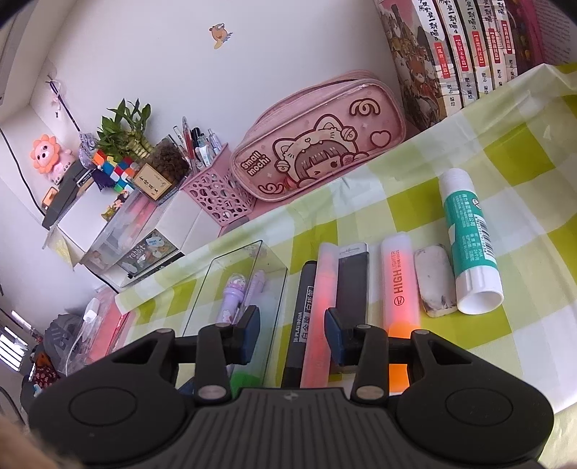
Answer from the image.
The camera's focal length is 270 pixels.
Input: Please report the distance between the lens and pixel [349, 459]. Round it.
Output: 4 cm
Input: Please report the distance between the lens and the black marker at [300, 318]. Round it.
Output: 20 cm
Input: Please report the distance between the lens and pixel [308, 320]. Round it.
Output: 19 cm
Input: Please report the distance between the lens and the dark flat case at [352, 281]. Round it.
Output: 21 cm
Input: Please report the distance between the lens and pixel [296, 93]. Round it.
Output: 31 cm
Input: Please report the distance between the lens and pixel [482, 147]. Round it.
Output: 19 cm
